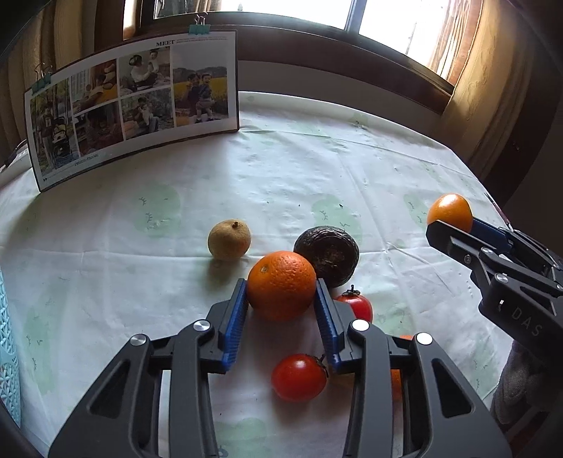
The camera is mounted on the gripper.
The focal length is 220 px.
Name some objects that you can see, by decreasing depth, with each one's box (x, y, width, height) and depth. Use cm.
1. red tomato: [336, 285, 37, 38]; 10.9 cm
2. red tomato: [271, 354, 56, 48]; 8.3 cm

